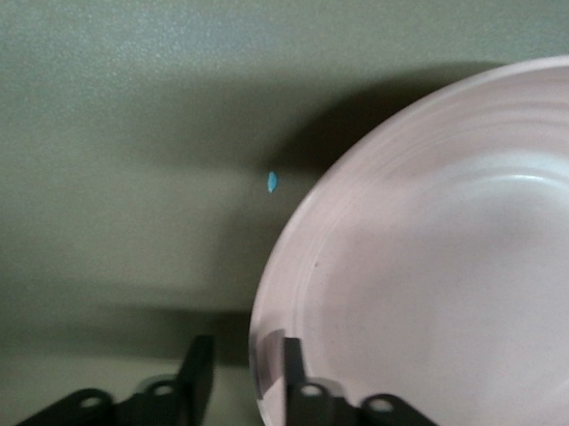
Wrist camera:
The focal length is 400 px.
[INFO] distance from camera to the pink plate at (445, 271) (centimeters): 16.8
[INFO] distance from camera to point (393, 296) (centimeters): 17.0
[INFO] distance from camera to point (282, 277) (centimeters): 14.8
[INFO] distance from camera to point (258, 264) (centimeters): 16.3
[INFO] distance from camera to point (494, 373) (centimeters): 18.6
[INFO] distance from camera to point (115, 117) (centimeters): 14.1
